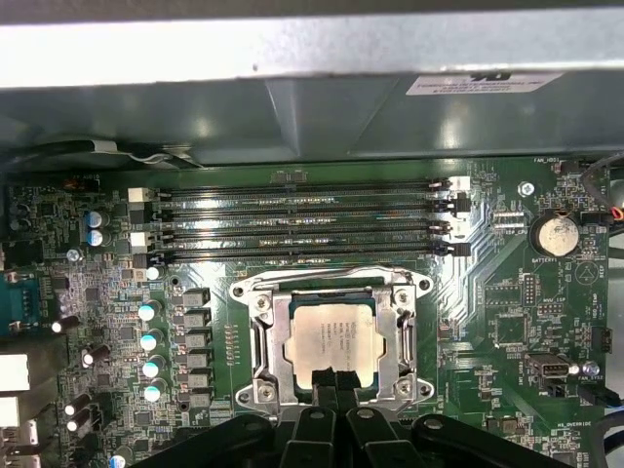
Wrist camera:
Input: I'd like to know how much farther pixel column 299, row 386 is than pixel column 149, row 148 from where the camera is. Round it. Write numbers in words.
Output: Three centimetres.
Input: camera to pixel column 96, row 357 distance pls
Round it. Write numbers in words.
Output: Nineteen centimetres.
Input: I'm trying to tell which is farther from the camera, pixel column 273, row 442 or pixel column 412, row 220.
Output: Pixel column 412, row 220.
